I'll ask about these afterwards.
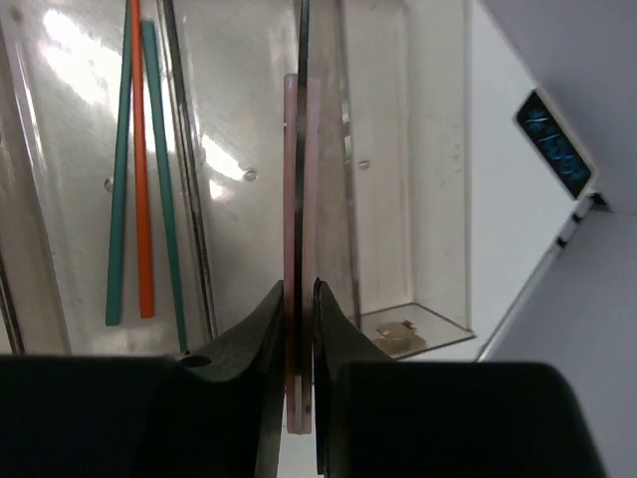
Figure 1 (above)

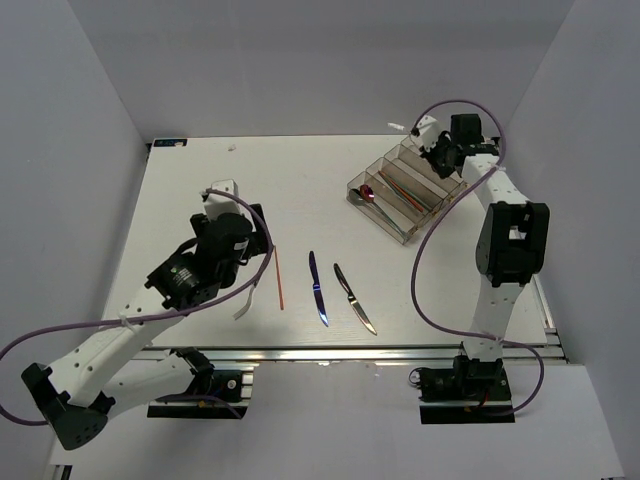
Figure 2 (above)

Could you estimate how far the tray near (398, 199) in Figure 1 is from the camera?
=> Looking through the camera, the tray near (398, 199) in Figure 1 is about 284 mm away.
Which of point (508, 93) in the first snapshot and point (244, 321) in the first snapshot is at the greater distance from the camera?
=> Measured from the camera, the farther of point (508, 93) in the first snapshot and point (244, 321) in the first snapshot is point (508, 93) in the first snapshot.
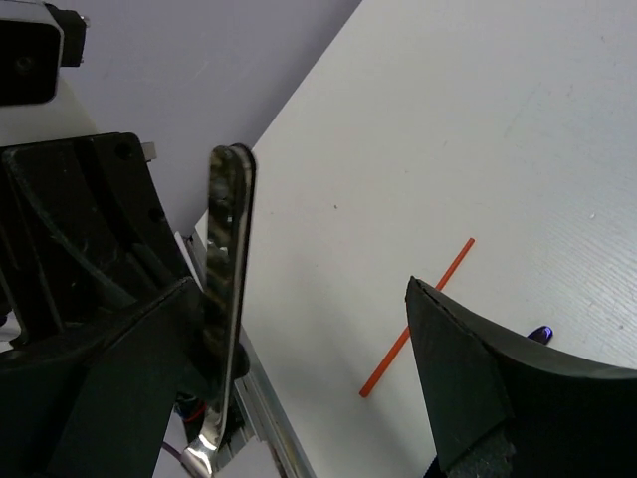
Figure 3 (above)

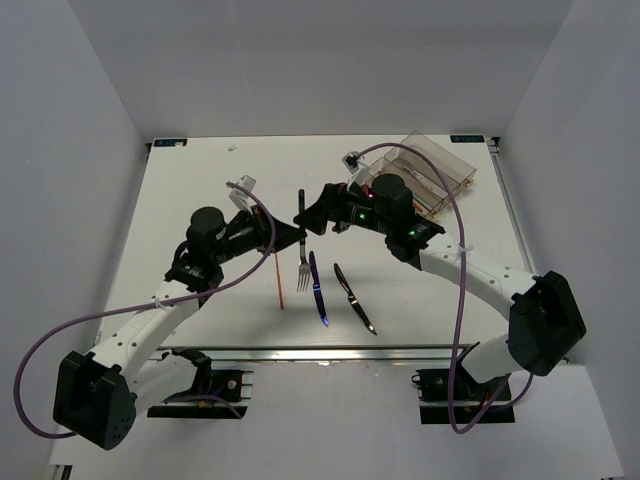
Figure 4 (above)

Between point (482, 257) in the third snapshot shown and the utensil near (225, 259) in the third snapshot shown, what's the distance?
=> distance from point (482, 257) in the third snapshot shown to the utensil near (225, 259) in the third snapshot shown is roughly 298 mm
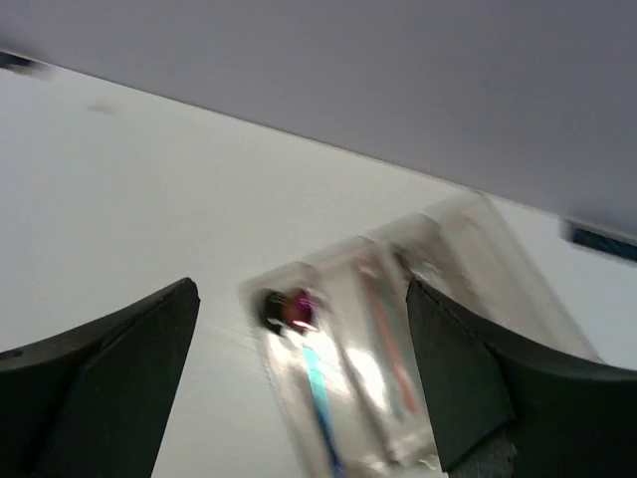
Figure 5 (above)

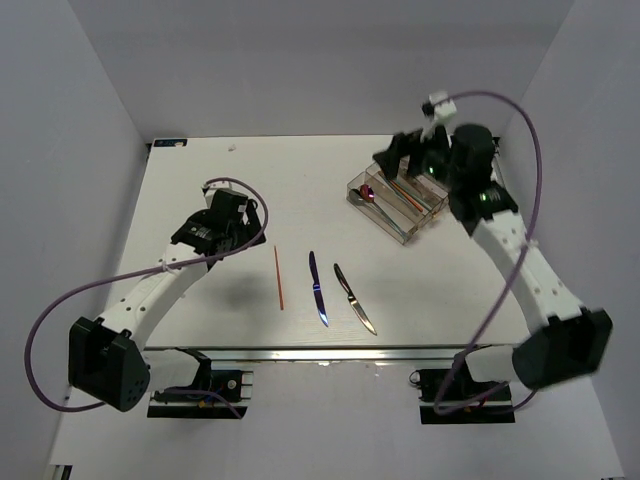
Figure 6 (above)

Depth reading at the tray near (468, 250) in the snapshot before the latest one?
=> The camera is separated from the tray near (468, 250) in the snapshot before the latest one by 504 mm.
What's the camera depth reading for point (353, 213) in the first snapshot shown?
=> The distance between the lens and point (353, 213) in the first snapshot shown is 272 mm.
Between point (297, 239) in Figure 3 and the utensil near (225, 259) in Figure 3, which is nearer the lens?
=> Weighing the utensil near (225, 259) in Figure 3 against point (297, 239) in Figure 3 for camera distance, the nearer is the utensil near (225, 259) in Figure 3.
